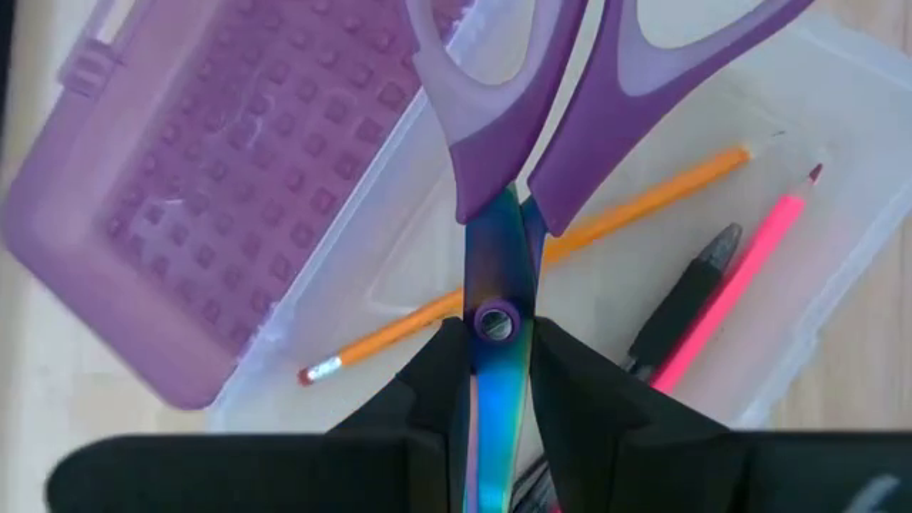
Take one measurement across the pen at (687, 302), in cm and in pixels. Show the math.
True size ≈ 1.1 cm
Edge pixels: (671, 290), (700, 311)
Apparent size = √((700 − 671)² + (311 − 290)²) = 36 px
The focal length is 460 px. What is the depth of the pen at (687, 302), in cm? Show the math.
Distance = focal length × true size / apparent size = 460 × 1.1 / 36 = 14.1 cm
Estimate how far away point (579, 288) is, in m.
0.166
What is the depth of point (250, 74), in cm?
19.4
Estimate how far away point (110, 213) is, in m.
0.204
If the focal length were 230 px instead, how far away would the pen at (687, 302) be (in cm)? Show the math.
Distance = focal length × true size / apparent size = 230 × 1.1 / 36 = 7.0 cm
